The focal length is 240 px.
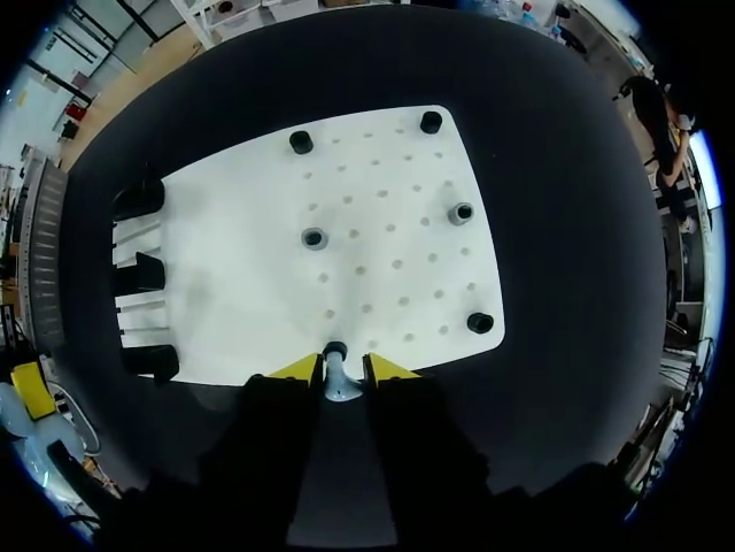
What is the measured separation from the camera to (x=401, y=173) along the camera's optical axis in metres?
0.130

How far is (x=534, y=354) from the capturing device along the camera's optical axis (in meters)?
0.125

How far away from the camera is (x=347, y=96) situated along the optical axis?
14.0 cm

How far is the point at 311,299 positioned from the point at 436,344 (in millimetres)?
74

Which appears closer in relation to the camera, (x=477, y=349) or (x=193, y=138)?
(x=477, y=349)

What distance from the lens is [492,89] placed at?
134 mm

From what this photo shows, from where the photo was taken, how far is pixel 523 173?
0.130 metres

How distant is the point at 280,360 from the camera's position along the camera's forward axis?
0.425 feet

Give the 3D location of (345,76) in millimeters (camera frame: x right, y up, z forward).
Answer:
(-6, 145, 141)

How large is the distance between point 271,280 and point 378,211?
71 millimetres

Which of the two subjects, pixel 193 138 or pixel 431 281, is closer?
pixel 431 281

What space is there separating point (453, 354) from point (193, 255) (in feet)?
0.563

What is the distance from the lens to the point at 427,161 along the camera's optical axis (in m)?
0.130

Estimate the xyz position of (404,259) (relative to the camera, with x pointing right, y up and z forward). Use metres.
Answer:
(0.028, 0.005, 0.128)

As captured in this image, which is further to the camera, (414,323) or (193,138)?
(193,138)

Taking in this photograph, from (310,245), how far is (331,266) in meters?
0.017

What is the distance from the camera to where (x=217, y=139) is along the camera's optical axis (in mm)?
145
